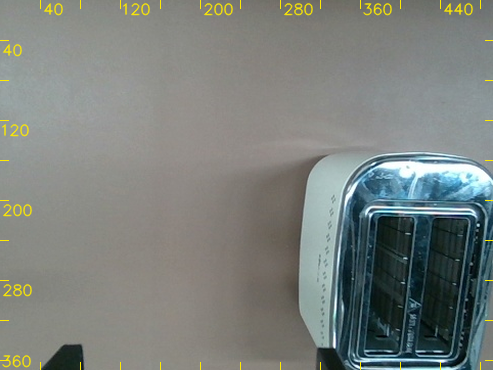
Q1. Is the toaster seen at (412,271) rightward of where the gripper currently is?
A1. yes

